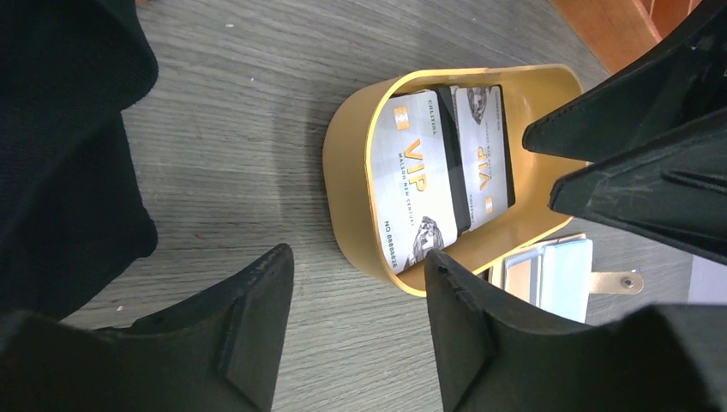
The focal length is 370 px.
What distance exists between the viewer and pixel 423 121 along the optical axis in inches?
7.50

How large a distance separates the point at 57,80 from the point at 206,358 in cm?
7.3

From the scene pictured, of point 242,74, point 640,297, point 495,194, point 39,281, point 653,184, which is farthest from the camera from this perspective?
point 640,297

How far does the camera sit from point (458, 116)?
0.212 m

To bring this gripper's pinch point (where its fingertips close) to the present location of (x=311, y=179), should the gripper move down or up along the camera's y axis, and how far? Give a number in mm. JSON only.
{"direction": "up", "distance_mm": 31}

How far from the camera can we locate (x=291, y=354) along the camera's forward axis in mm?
180

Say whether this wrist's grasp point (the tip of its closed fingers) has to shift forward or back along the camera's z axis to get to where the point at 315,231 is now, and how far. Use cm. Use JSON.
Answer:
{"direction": "forward", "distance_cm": 3.2}

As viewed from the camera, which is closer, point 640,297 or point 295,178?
point 295,178

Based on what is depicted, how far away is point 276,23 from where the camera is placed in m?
0.160

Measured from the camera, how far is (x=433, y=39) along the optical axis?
0.216m

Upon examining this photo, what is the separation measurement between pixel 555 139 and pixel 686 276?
60.8cm

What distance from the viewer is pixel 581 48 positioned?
322mm

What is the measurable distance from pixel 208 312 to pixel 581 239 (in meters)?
0.350

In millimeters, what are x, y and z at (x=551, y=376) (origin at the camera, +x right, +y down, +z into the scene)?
(28, 24, 54)

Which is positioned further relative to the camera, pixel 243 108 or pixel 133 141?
pixel 243 108

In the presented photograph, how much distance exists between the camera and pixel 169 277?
14.4 cm

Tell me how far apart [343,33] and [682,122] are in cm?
17.0

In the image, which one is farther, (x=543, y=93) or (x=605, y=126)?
(x=543, y=93)

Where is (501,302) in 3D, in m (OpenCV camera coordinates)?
(0.032, 0.022, 0.086)

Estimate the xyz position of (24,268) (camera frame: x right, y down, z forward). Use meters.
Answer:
(-0.083, 0.015, 0.089)

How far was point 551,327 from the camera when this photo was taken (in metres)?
0.063

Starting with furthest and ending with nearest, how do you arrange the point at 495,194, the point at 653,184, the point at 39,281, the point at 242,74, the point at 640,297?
the point at 640,297, the point at 495,194, the point at 242,74, the point at 653,184, the point at 39,281

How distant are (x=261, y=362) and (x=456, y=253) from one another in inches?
5.34

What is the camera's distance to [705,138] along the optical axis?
4.57 inches

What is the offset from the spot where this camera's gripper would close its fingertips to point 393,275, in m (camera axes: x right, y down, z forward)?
(0.015, 0.010, 0.006)

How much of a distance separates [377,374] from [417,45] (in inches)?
7.46

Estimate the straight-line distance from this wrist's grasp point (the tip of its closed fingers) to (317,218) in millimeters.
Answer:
40
